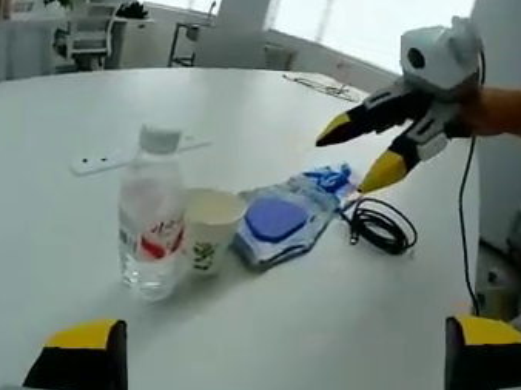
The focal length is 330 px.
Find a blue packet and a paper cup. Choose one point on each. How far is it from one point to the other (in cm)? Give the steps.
Blue packet: pixel (284, 221), depth ≈ 46.6 cm
Paper cup: pixel (210, 228), depth ≈ 30.5 cm
Difference in the image plane ≈ 7.1 cm
Depth difference = 46.6 - 30.5 = 16.1 cm
Total distance = √(difference in the image plane² + depth difference²) = √(7.1² + 16.1²) = 17.6 cm
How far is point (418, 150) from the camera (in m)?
0.29
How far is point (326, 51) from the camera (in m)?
2.64
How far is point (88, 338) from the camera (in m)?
0.08
